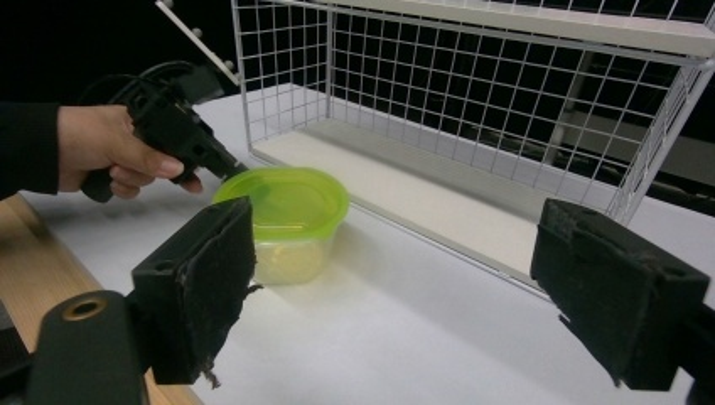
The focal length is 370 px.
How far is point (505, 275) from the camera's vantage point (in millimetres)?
314

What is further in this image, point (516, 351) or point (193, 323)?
point (516, 351)

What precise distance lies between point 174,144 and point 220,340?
0.881ft

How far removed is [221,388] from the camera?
221 millimetres

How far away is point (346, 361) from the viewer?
24.1 cm

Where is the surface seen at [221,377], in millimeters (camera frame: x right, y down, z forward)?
(-84, 109, 227)

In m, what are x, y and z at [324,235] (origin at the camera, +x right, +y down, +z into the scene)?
(-0.024, 0.025, 0.275)

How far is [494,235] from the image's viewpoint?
34.7 cm

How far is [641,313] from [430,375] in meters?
0.196

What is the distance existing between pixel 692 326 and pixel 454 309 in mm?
233

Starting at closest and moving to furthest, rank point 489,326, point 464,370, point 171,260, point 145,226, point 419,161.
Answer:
point 171,260, point 464,370, point 489,326, point 145,226, point 419,161

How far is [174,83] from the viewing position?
1.004 feet

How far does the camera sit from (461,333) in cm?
26.6

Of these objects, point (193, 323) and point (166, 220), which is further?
point (166, 220)

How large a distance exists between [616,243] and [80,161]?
35.9 cm

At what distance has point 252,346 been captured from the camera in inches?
9.69

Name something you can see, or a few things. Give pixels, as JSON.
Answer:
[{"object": "wire rack", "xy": [506, 102]}]

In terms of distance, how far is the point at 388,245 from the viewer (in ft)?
1.133
